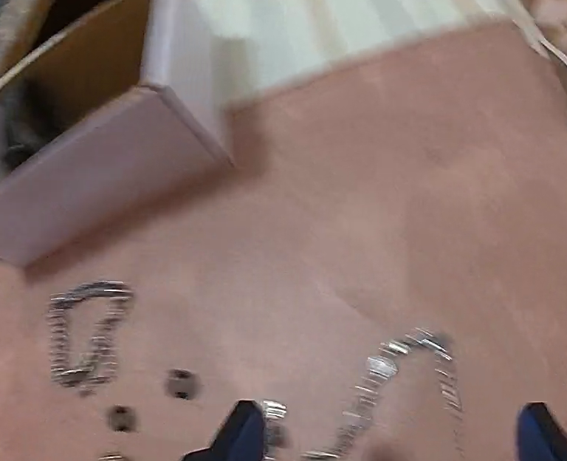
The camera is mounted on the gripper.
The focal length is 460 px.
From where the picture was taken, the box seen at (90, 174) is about 22.7 centimetres away.
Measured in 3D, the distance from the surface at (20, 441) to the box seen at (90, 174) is 17.3 centimetres.
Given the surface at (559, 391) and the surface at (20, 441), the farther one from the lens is the surface at (20, 441).
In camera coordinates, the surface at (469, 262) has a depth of 17.8 centimetres.
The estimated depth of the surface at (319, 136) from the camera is 23.3 centimetres.
